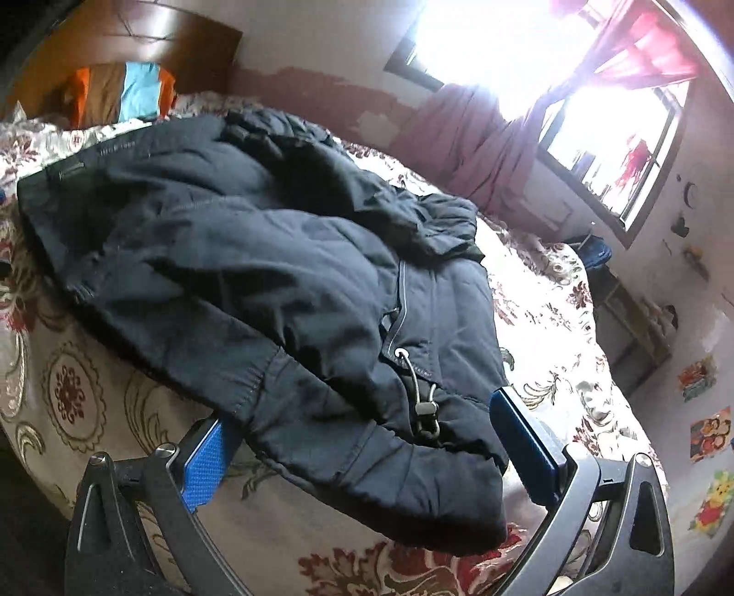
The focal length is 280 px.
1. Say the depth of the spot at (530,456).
7.3 cm.
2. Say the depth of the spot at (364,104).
108.3 cm.
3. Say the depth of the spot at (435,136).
108.1 cm.
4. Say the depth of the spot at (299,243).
16.0 cm.
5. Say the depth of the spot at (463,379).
15.7 cm.
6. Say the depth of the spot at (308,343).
12.1 cm.
